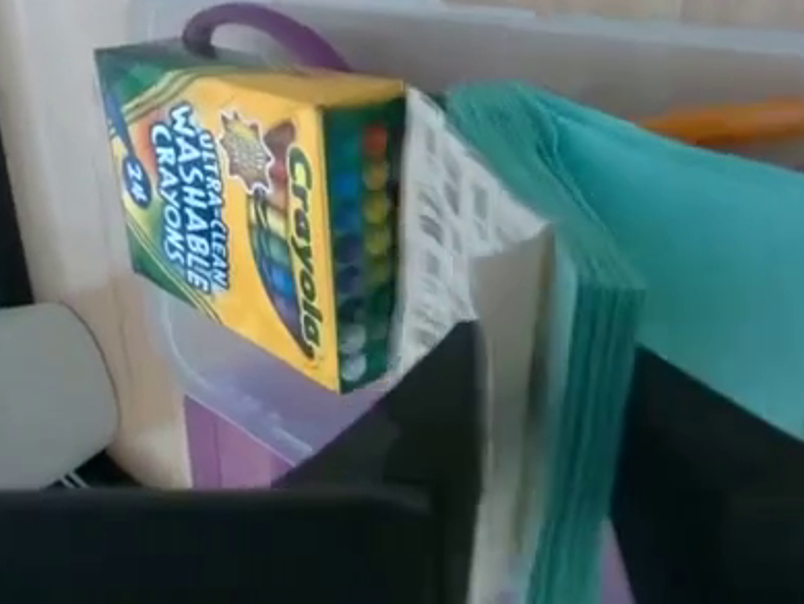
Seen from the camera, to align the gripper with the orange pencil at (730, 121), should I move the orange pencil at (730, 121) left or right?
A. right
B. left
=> B. left
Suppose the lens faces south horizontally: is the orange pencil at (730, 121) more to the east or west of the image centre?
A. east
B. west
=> B. west
